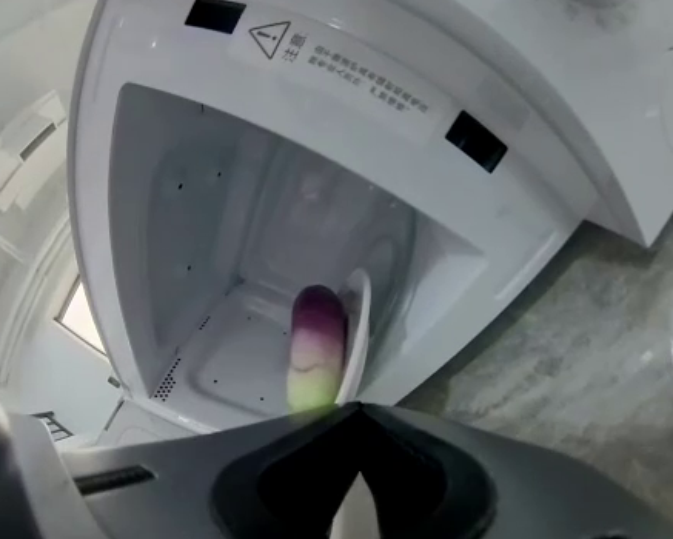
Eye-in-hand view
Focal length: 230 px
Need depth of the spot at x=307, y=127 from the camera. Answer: 73 mm
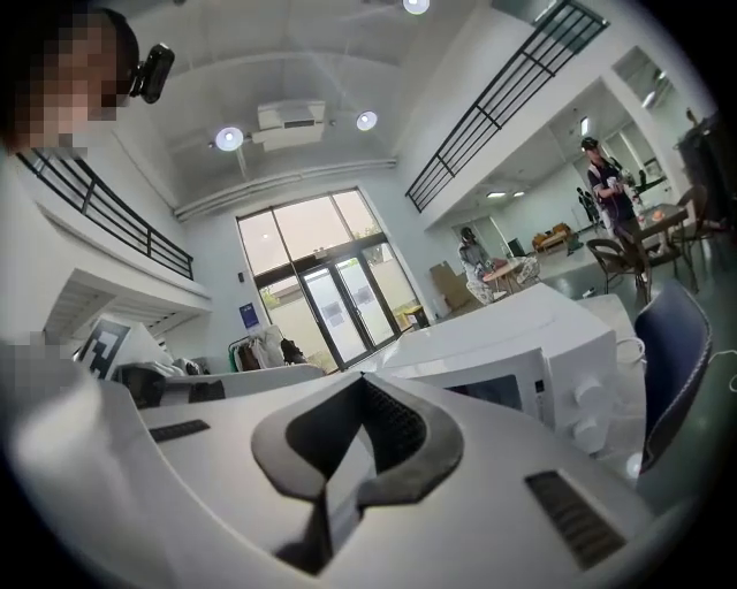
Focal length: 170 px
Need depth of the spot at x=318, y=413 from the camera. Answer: 69 mm
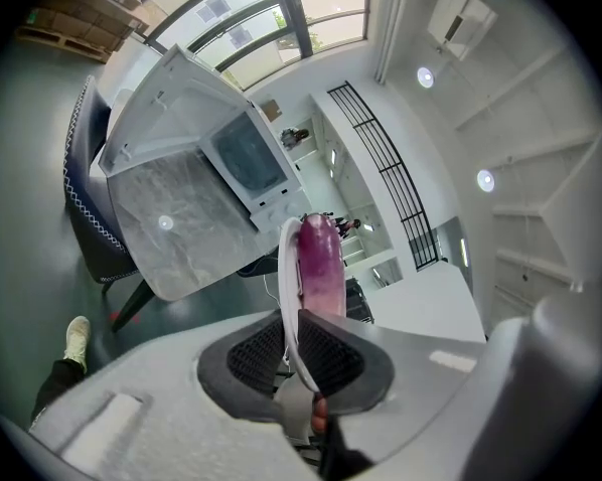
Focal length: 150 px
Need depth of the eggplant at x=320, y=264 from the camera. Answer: 138 mm
